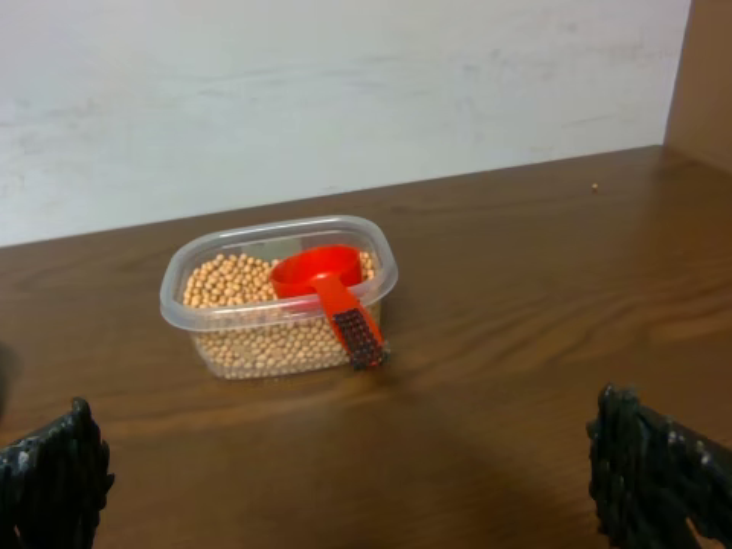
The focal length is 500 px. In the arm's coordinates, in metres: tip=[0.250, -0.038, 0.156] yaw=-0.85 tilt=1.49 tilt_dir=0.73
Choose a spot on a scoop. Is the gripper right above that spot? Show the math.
Scoop: at (330, 281)
Going straight down, the gripper lands: below the image
Error right in the image ≈ -0.013 m
Error up in the image ≈ 0.198 m
Image right, in the arm's axes = (cos(yaw), sin(yaw)) = (cos(-0.85), sin(-0.85)) = (0.660, -0.751)
Image up, in the arm's axes = (-sin(yaw), cos(yaw)) = (0.751, 0.660)
Move = error right × image right + error up × image up = -0.013 × (0.660, -0.751) + 0.198 × (0.751, 0.660) = (0.140, 0.140) m
New position = tip + move = (0.250, -0.038) + (0.140, 0.140) = (0.390, 0.102) m
Distance to move = √(0.140² + 0.140²) = 0.198 m
Lined up (within 0.02 m)? 0.198 ≥ 0.02, so no
